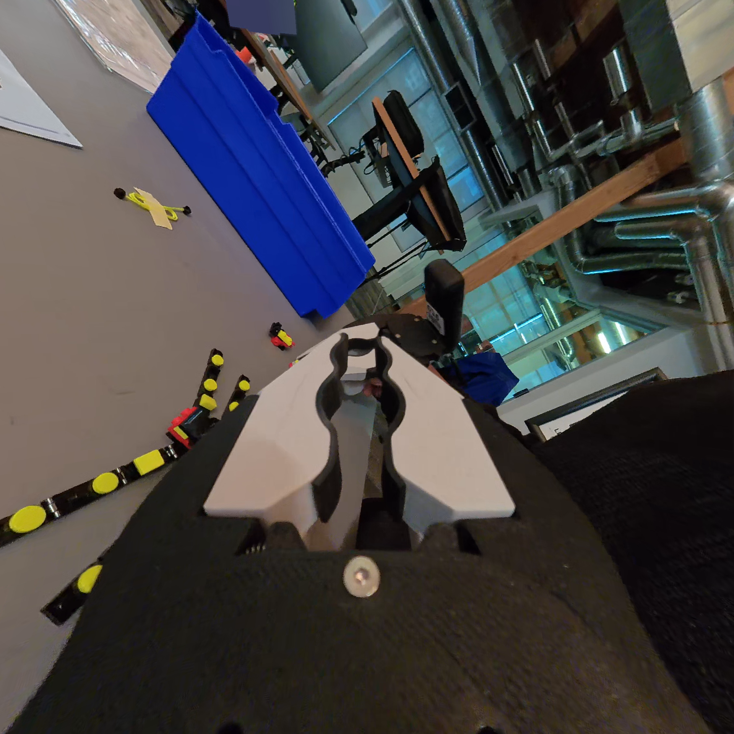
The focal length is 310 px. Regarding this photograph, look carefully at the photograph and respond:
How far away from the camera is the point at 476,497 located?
6.7 cm

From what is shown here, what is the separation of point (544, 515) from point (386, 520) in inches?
9.53

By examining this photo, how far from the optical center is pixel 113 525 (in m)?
0.126

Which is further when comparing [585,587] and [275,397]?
[275,397]

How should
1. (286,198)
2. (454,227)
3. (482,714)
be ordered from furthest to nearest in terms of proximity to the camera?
(454,227), (286,198), (482,714)

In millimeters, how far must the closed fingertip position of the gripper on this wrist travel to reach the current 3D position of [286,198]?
264

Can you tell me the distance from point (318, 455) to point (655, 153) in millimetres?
3437

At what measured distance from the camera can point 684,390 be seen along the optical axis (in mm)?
260

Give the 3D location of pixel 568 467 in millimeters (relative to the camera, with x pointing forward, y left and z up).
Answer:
(256, -168, -84)

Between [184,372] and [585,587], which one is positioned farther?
[184,372]

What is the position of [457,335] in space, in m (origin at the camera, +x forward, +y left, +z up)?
(0.352, -0.103, 0.036)

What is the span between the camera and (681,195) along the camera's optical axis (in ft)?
6.473

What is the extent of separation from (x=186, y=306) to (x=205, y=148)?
0.712ft

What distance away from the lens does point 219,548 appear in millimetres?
57

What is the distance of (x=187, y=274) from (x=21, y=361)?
0.139 metres

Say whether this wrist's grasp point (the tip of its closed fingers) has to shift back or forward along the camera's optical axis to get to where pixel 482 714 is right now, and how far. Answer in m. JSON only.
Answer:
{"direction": "back", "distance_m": 0.115}

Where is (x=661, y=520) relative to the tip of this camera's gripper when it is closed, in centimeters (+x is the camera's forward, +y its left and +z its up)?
(2.5, -17.0, -10.3)

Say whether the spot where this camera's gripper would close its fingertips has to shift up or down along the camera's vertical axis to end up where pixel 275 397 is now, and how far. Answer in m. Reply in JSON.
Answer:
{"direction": "down", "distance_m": 0.024}

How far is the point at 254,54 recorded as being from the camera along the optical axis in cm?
249.5

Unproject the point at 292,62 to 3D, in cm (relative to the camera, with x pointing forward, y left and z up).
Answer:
(461.9, 112.1, 457.3)

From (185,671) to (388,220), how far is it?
2.679 m

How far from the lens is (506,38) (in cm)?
337.9

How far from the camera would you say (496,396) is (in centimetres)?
212.4

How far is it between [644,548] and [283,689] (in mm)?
222

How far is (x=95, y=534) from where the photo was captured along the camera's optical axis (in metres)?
0.120

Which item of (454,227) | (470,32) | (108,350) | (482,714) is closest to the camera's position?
(482,714)
